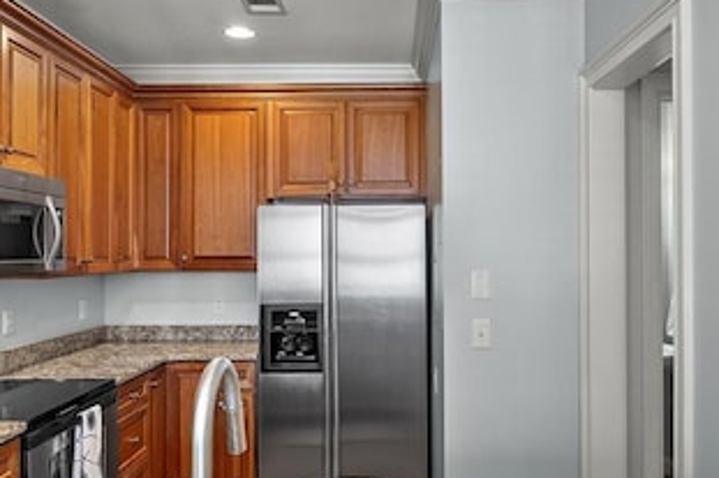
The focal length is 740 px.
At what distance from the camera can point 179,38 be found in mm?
3834

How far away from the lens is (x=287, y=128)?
4.34 metres

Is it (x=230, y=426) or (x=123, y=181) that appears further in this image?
(x=123, y=181)

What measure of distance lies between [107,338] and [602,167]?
10.6ft

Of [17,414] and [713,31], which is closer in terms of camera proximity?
[713,31]

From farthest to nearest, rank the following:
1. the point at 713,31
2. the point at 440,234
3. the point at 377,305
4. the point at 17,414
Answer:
the point at 377,305 → the point at 440,234 → the point at 17,414 → the point at 713,31

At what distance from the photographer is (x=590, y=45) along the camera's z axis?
8.88ft

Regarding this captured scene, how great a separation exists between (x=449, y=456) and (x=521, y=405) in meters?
0.33

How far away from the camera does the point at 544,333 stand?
2.79m

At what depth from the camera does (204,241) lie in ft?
14.2

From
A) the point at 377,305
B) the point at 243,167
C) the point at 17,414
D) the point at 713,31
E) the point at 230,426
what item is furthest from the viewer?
the point at 243,167

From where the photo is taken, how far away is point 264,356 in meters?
3.77

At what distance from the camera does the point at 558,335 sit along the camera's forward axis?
2.78 metres

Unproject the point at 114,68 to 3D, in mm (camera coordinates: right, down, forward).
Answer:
(-1338, -932, 4108)

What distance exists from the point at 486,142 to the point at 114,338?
2.87 m

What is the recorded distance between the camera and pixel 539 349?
9.16ft

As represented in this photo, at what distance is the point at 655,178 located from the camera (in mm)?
2829

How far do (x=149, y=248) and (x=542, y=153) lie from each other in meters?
2.46

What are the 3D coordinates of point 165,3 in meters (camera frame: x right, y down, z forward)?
(-0.85, -1.03, 3.30)

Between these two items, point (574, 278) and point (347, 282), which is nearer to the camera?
point (574, 278)

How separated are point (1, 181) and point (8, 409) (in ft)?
2.81

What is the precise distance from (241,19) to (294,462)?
7.15 ft

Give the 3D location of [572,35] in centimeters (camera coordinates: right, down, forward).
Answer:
(81, -77, 283)
